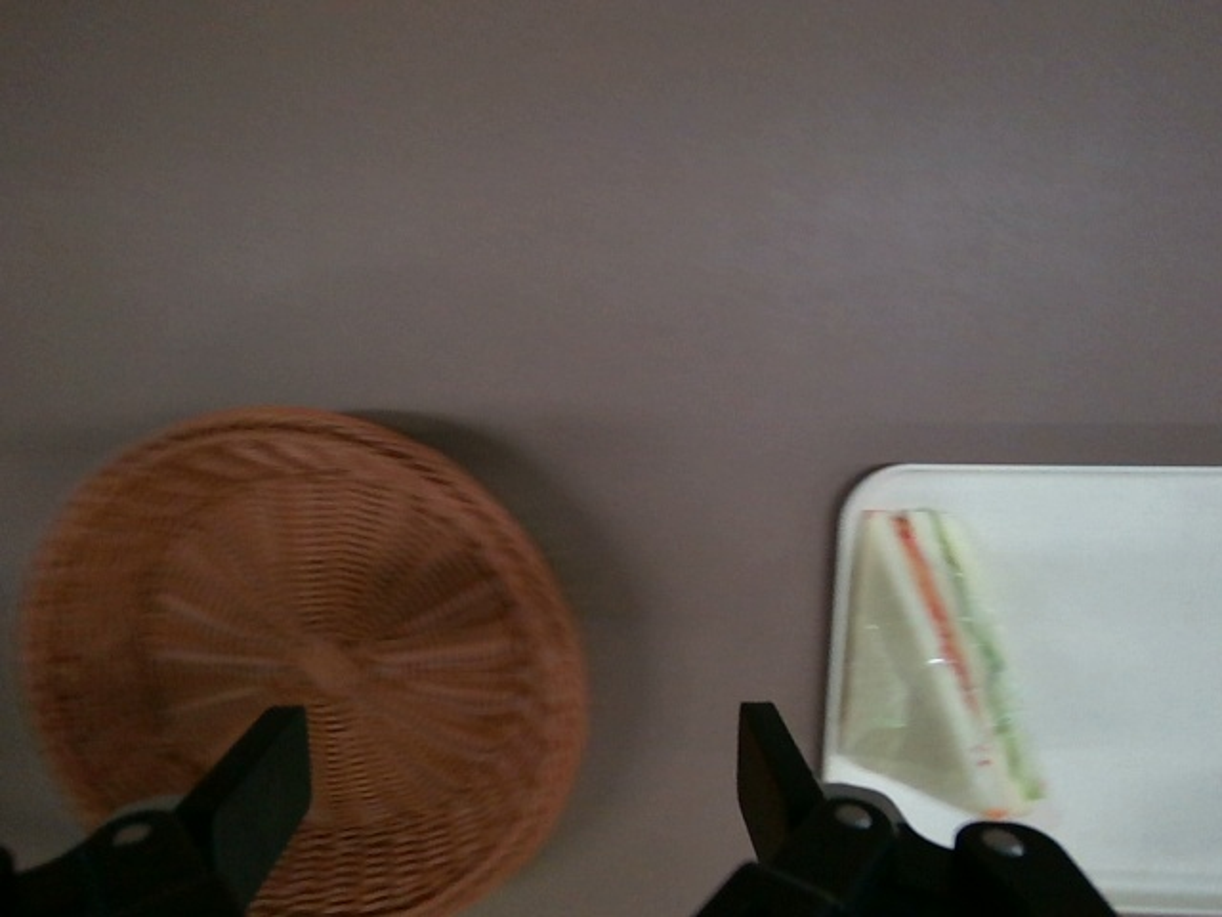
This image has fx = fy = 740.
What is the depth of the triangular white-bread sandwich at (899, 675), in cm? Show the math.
Actual size ≈ 9.0 cm
Edge pixels: (844, 692), (1001, 646)
Apparent size = √((1001 − 844)² + (692 − 646)²) = 164 px
Distance from the camera = focal length × actual size ÷ apparent size = 740 × 9.0 ÷ 164 = 40.6 cm
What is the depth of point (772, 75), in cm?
35.9
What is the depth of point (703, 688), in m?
0.423
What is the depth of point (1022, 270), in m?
0.371
